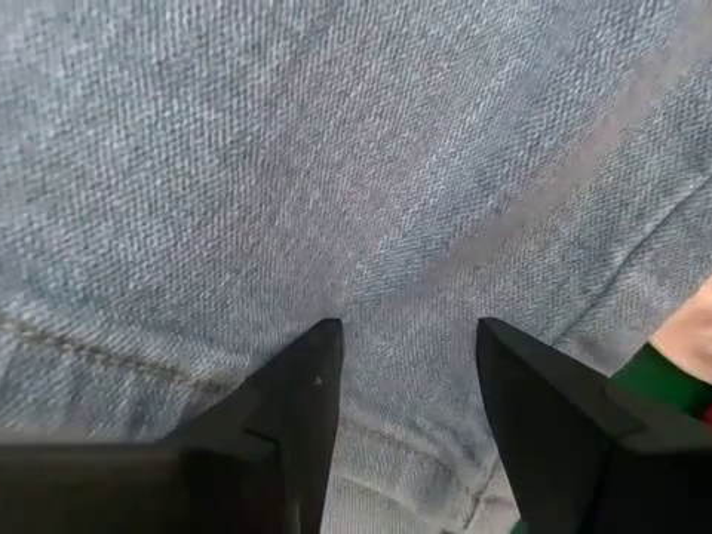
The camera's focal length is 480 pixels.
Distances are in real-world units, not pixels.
How distant is pixel x=583, y=205 from pixel x=386, y=229? 5.3 centimeters.
I'd like to know the distance between pixel x=533, y=79 and pixel x=214, y=343. 8.9 centimeters.
Please tell me whether pixel x=386, y=229 or pixel x=565, y=505 is farther from the camera. Pixel x=386, y=229.
Please compute the straight-line distance between pixel x=565, y=505 and pixel x=180, y=285. 7.7 centimeters.
Tell me: pixel x=386, y=424 or pixel x=533, y=79, which is nearer the camera? Pixel x=533, y=79.
Taking 20 centimeters as the threshold, is pixel x=583, y=205 beyond it from the camera? No.
What's the distance to pixel x=180, y=285 from the camera position? 9.6 centimeters.
Estimate the camera's range to pixel x=214, y=343. 10.3 centimeters.
